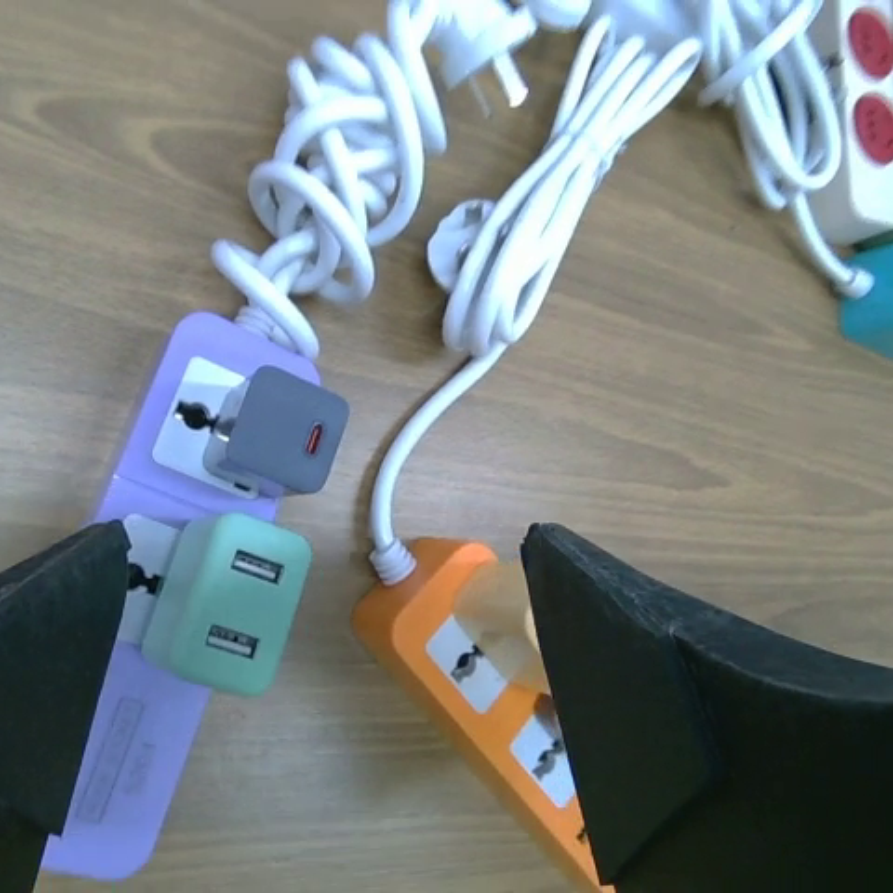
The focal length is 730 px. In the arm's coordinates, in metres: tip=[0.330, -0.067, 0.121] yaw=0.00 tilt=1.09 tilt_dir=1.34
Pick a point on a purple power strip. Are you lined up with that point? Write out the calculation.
Purple power strip: at (149, 711)
Where the gripper would land if lowered straight down: (286, 540)
Gap right in the image ≈ -0.024 m
Gap up in the image ≈ -0.046 m
Image right, in the arm's axes = (cos(yaw), sin(yaw)) = (cos(0.00), sin(0.00)) = (1.000, 0.000)
Image up, in the arm's axes = (-sin(yaw), cos(yaw)) = (0.000, 1.000)
Move = gap right × image right + gap up × image up = -0.024 × (1.000, 0.000) + (-0.046) × (0.000, 1.000) = (-0.024, -0.046) m
Goal = tip + move = (0.330, -0.067) + (-0.024, -0.046) = (0.306, -0.113) m
Distance to move = √((-0.024)² + (-0.046)²) = 0.052 m
Lined up (within 0.02 m)? 0.052 ≥ 0.02, so no
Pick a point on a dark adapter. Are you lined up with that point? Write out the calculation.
Dark adapter: at (278, 428)
Where the gripper would land if lowered straight down: (286, 540)
Gap right in the image ≈ 0.001 m
Gap up in the image ≈ 0.030 m
Image right, in the arm's axes = (cos(yaw), sin(yaw)) = (cos(0.00), sin(0.00)) = (1.000, 0.000)
Image up, in the arm's axes = (-sin(yaw), cos(yaw)) = (0.000, 1.000)
Move = gap right × image right + gap up × image up = 0.001 × (1.000, 0.000) + 0.030 × (0.000, 1.000) = (0.001, 0.030) m
Goal = tip + move = (0.330, -0.067) + (0.001, 0.030) = (0.331, -0.037) m
Distance to move = √(0.001² + 0.030²) = 0.030 m
Lined up (within 0.02 m)? 0.030 ≥ 0.02, so no
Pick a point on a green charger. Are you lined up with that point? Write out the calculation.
Green charger: at (220, 627)
Where the gripper would land if lowered straight down: (286, 540)
Gap right in the image ≈ -0.015 m
Gap up in the image ≈ -0.020 m
Image right, in the arm's axes = (cos(yaw), sin(yaw)) = (cos(0.00), sin(0.00)) = (1.000, 0.000)
Image up, in the arm's axes = (-sin(yaw), cos(yaw)) = (0.000, 1.000)
Move = gap right × image right + gap up × image up = -0.015 × (1.000, 0.000) + (-0.020) × (0.000, 1.000) = (-0.015, -0.020) m
Goal = tip + move = (0.330, -0.067) + (-0.015, -0.020) = (0.315, -0.087) m
Distance to move = √((-0.015)² + (-0.020)²) = 0.025 m
Lined up (within 0.02 m)? 0.025 ≥ 0.02, so no
